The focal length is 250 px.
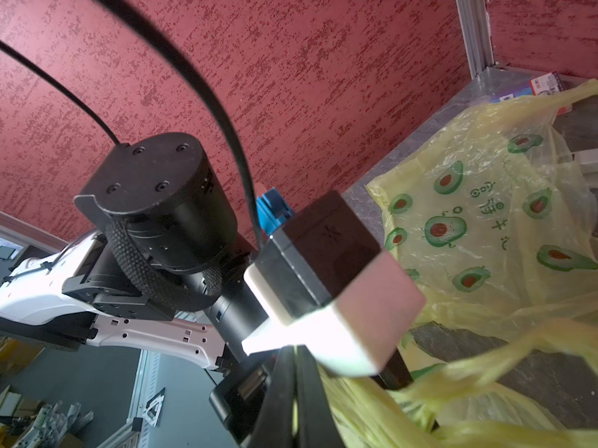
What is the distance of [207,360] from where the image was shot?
0.41 m

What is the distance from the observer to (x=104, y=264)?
198mm

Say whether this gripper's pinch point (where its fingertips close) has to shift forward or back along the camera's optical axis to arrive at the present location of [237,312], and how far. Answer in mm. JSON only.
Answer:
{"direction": "forward", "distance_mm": 64}

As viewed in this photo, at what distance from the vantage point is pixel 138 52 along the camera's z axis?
430 mm

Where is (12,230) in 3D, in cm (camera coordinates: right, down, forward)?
(-61.9, 1.2, 51.6)

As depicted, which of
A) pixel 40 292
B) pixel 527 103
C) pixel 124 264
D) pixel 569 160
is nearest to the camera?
pixel 124 264

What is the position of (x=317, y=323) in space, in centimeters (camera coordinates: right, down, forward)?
(0.5, 2.7, 7.4)

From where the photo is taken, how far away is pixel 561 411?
29.4cm

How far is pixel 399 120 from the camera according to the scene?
661mm

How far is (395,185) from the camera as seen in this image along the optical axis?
0.55 metres

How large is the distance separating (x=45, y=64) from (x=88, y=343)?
0.43m

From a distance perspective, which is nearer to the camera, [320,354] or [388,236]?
[320,354]

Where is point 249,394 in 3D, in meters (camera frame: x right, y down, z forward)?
(-0.024, 0.077, 0.123)

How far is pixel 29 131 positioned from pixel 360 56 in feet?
2.19

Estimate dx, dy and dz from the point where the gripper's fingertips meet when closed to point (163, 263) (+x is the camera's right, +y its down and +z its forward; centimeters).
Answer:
(-7.9, -2.7, 5.2)

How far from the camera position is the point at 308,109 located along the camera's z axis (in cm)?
57.6

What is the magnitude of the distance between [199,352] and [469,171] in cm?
56.5

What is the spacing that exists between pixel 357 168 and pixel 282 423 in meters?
0.69

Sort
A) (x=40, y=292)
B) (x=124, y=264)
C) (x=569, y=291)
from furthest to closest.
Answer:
(x=569, y=291)
(x=40, y=292)
(x=124, y=264)

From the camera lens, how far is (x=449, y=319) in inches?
14.31

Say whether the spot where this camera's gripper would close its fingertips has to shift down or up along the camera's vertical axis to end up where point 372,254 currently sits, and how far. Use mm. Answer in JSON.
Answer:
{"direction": "up", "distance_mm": 40}

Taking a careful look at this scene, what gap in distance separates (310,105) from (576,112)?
465 mm

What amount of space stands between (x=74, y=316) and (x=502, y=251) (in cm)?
61.4

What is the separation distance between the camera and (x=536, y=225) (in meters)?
0.37

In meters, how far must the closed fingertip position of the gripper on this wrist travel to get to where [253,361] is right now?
0.04

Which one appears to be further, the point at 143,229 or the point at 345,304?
the point at 143,229

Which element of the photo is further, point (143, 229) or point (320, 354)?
point (143, 229)
